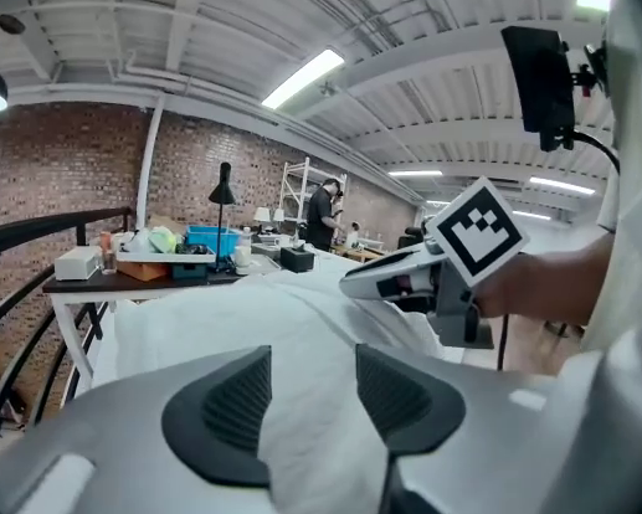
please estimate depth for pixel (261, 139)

2.75 m.

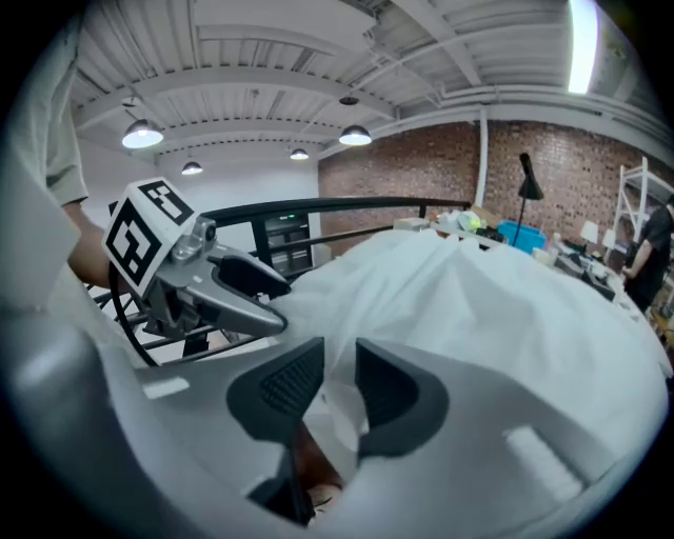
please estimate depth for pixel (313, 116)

3.08 m.

